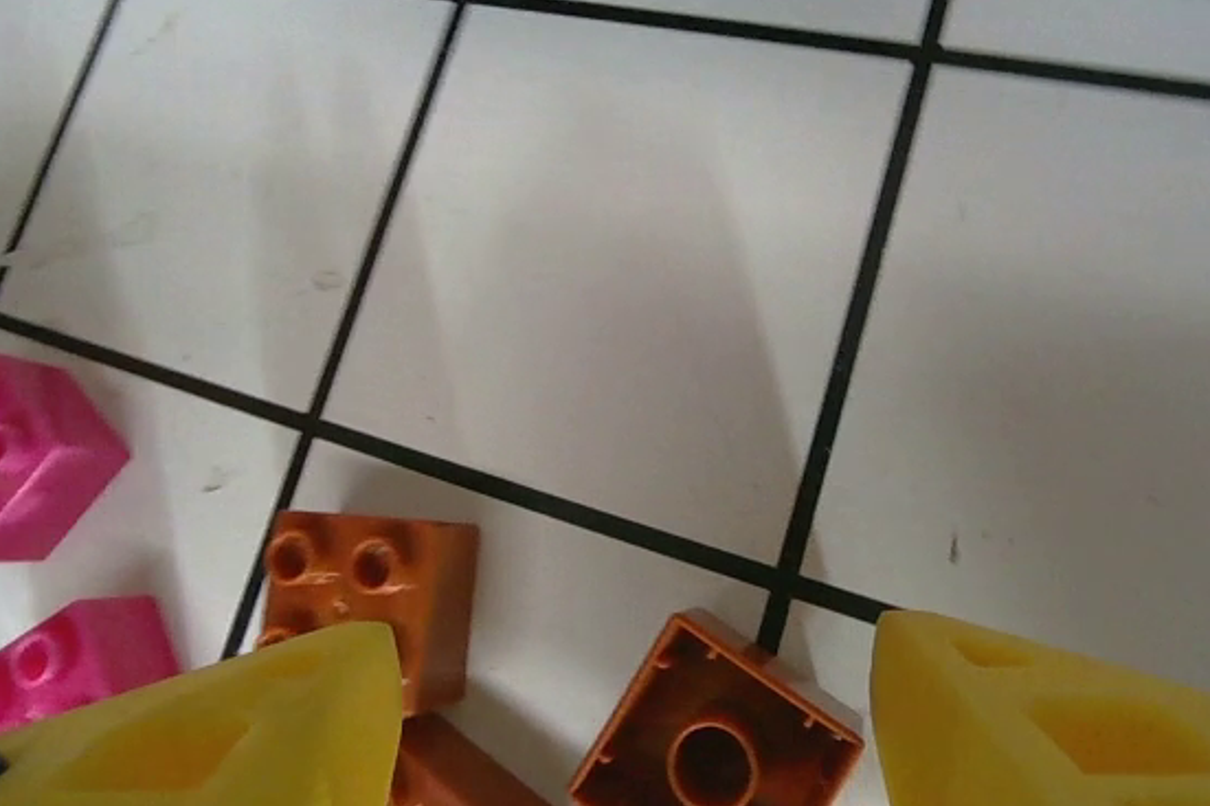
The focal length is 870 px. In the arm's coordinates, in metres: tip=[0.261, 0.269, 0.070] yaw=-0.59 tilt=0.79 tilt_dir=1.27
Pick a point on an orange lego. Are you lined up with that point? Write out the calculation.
Orange lego: pixel (341, 567)
Going straight down, the gripper lands at: (700, 646)
Error right in the image: about -0.061 m
Error up in the image: about 0.012 m
Image right, in the arm's axes = (cos(yaw), sin(yaw)) = (cos(-0.59), sin(-0.59)) = (0.831, -0.556)
Image up, in the arm's axes = (-sin(yaw), cos(yaw)) = (0.556, 0.831)
Move = error right * image right + error up * image up = -0.061 * (0.831, -0.556) + 0.012 * (0.556, 0.831) = (-0.044, 0.044) m
Goal = tip + move = (0.261, 0.269) + (-0.044, 0.044) = (0.217, 0.313) m
Length of the move = sqrt((-0.044)^2 + 0.044^2) = 0.062 m
Lined up (within 0.02 m)? 0.062 >= 0.02, so no
